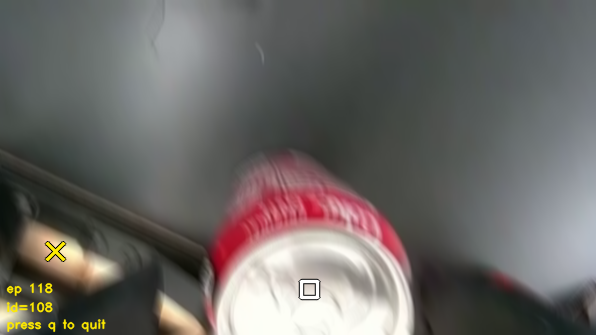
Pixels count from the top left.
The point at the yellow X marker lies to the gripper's left.
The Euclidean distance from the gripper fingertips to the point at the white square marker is 1 cm.
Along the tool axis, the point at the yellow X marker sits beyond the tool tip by 11 cm.
